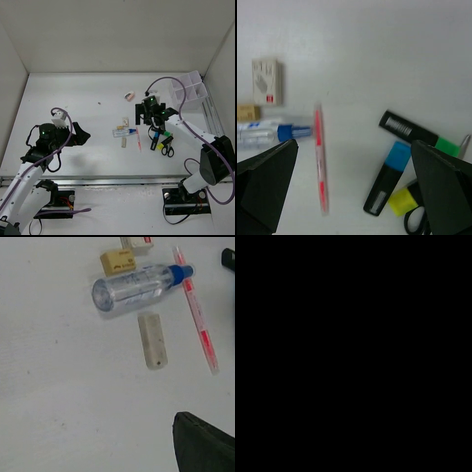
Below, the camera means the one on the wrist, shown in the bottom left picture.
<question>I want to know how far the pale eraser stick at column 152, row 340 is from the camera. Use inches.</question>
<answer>roughly 14.2 in</answer>
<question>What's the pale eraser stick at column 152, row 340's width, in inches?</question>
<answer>roughly 1.0 in</answer>
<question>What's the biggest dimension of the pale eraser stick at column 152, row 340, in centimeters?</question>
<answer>roughly 5.9 cm</answer>
